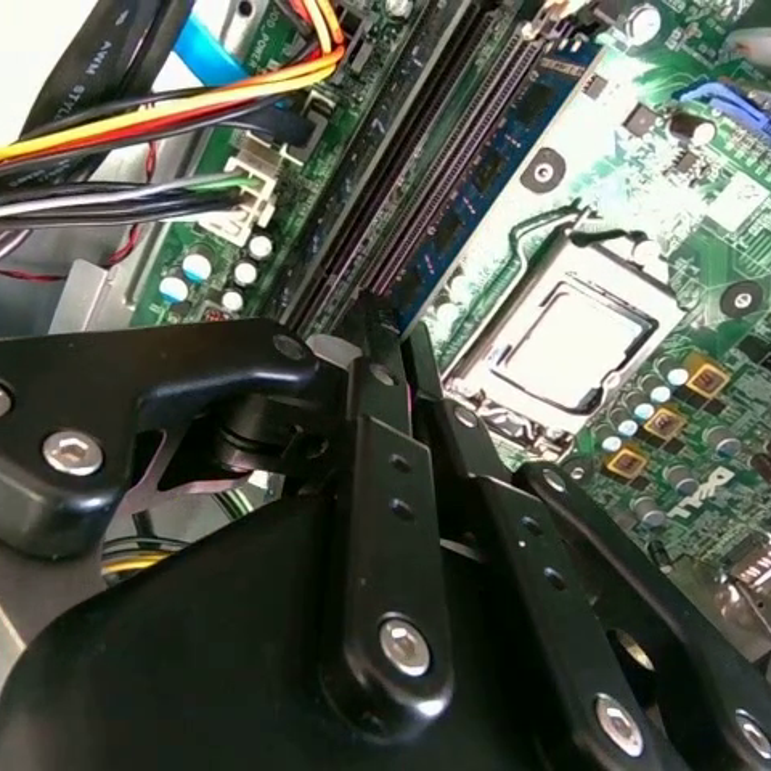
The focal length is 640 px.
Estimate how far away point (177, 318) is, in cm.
18.8
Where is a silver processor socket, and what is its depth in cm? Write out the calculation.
Location: (591, 312)
Opposite edges: (511, 416), (644, 242)
Apparent span = sqrt((644 - 511)^2 + (416 - 242)^2) = 219 px
Physical span: about 6.3 cm
Depth = focal length * physical span / apparent span = 640 * 6.3 / 219 = 18.4 cm
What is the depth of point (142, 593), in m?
0.07
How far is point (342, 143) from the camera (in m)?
0.16
